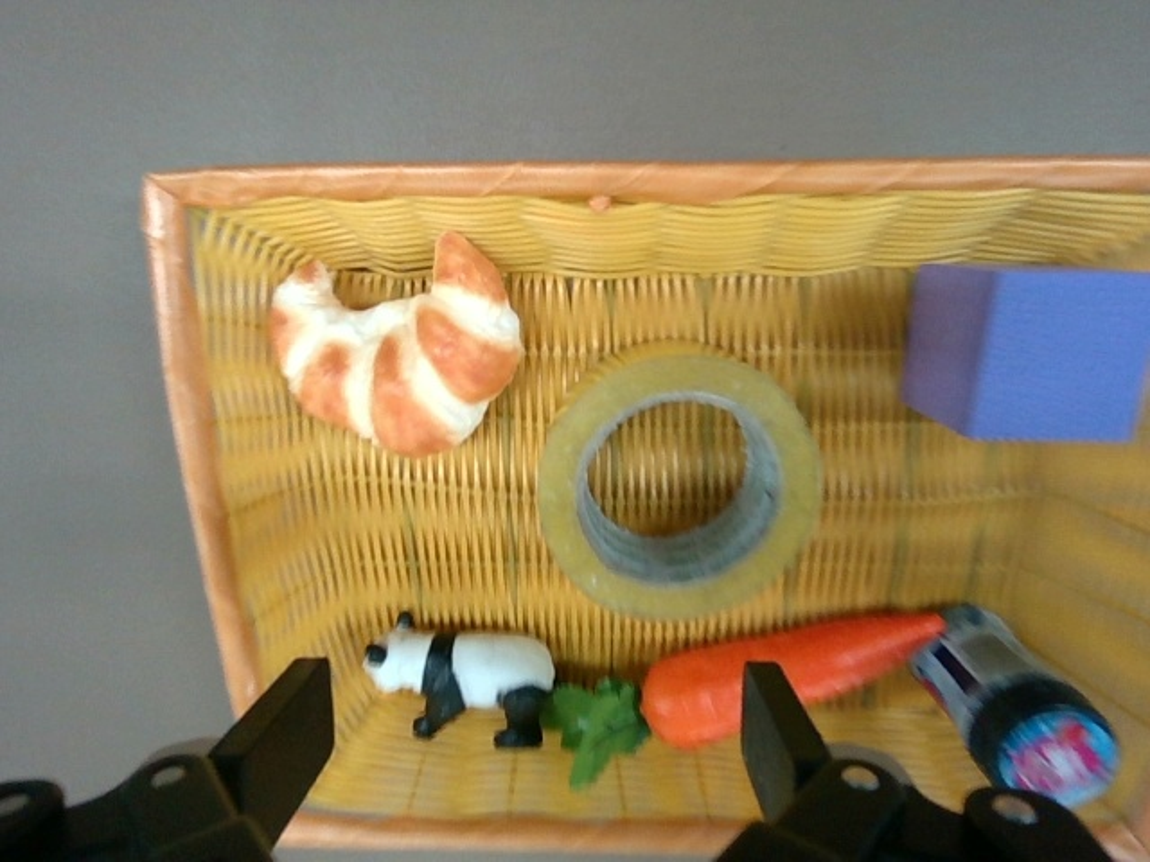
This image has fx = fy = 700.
Q1. If the carrot seen at <692, 690> and the purple block seen at <1019, 354> got mixed up and traded places, where would the carrot seen at <692, 690> sit relative to the purple block seen at <1019, 354> afterward, left or right?
A1. right

Q2. To touch the tape seen at <705, 570> and then the purple block seen at <1019, 354>, should the gripper travel to the right or left?
A2. right

Q3. Suppose the frame were flipped horizontally; would the tape seen at <705, 570> then be leftward of the toy panda seen at <473, 668>?
A3. yes

Q4. If the image were flipped top-to-bottom, would the carrot seen at <692, 690> lie to the right or left of the toy panda seen at <473, 668>?
A4. right

